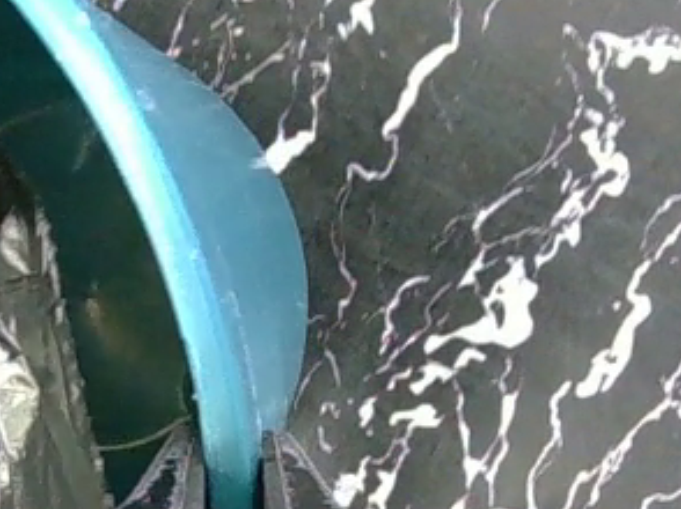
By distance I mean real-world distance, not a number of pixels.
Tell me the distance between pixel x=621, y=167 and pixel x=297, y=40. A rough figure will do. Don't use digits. one hundred fifty-eight millimetres
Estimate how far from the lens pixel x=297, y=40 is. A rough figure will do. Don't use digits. four hundred seventeen millimetres
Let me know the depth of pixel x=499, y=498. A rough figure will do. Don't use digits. four hundred thirty-one millimetres
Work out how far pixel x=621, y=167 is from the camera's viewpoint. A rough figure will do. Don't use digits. four hundred thirty millimetres
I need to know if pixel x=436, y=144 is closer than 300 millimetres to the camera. no
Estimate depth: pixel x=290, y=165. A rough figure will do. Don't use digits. four hundred twenty millimetres
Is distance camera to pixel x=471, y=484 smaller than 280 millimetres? no
